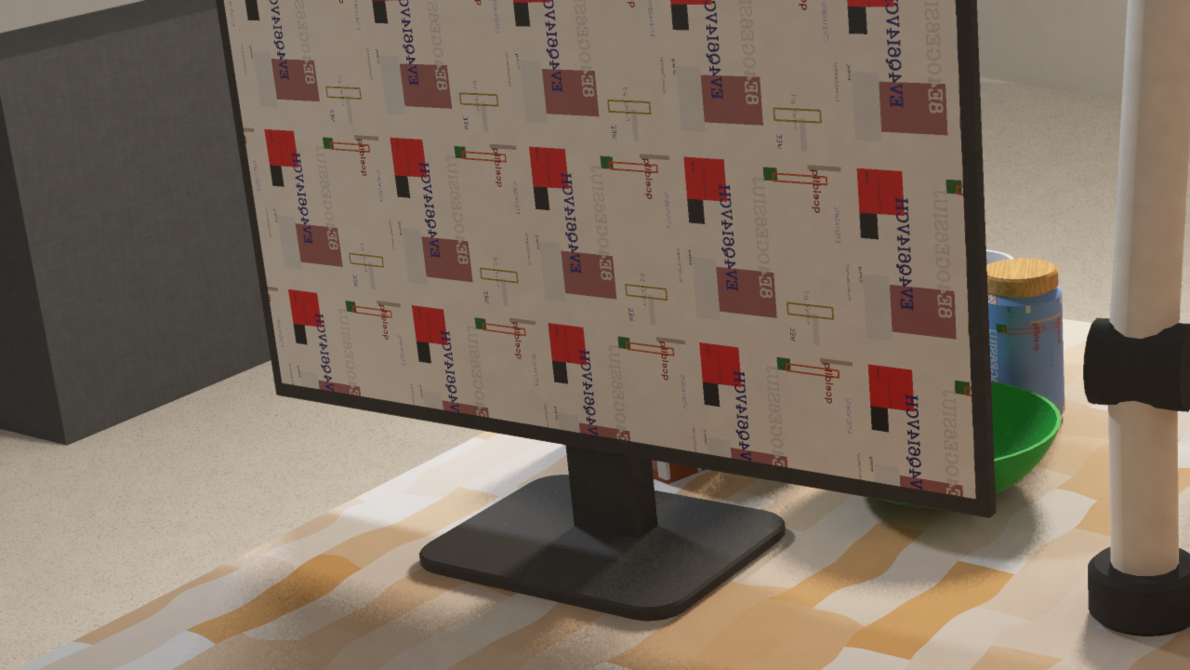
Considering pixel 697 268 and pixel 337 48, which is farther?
pixel 337 48

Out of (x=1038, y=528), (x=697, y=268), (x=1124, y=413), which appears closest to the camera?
(x=1124, y=413)

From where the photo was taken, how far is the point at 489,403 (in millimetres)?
1429

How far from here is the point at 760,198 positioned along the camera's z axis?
4.066 feet

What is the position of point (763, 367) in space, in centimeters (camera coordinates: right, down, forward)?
(10.7, 2.0, 127.7)

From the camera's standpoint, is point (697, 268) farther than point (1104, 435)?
No

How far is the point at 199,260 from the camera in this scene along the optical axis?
427.3 centimetres

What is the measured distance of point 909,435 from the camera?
1.228m

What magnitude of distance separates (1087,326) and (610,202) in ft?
2.057

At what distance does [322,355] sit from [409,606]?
0.807ft

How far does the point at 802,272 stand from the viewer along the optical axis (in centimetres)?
123.8

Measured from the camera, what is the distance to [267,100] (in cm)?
146.7

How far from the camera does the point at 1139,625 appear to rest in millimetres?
1209

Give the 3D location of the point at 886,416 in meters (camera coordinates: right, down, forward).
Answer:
(0.179, 0.050, 1.234)

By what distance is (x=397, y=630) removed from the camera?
4.332ft

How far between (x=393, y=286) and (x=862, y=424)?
38.1 centimetres

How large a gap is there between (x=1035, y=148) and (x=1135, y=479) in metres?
4.590
